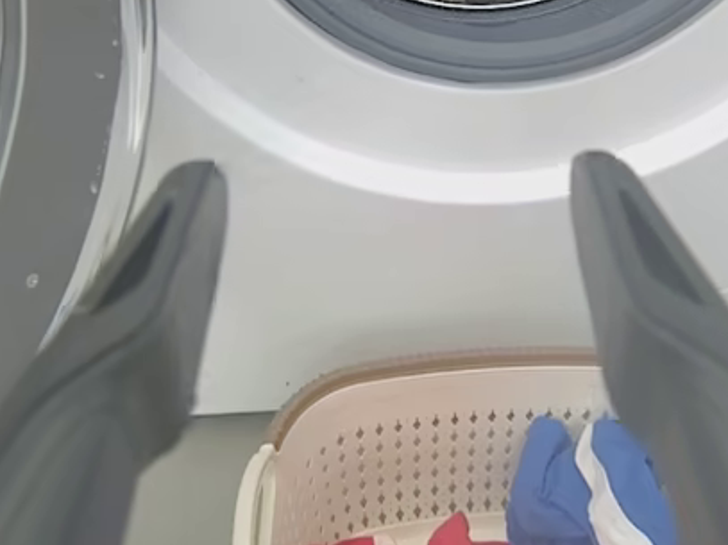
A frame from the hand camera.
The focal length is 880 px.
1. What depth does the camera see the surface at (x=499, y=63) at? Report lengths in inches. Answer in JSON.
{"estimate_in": 20.4}
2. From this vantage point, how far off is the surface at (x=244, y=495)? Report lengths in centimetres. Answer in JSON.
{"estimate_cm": 49.5}
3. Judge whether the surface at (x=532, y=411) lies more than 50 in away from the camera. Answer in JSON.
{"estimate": false}
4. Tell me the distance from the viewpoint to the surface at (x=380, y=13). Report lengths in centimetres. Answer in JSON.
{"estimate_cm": 50.1}
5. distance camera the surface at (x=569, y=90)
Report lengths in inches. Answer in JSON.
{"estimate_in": 20.9}
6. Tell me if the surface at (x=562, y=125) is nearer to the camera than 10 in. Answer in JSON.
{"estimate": false}
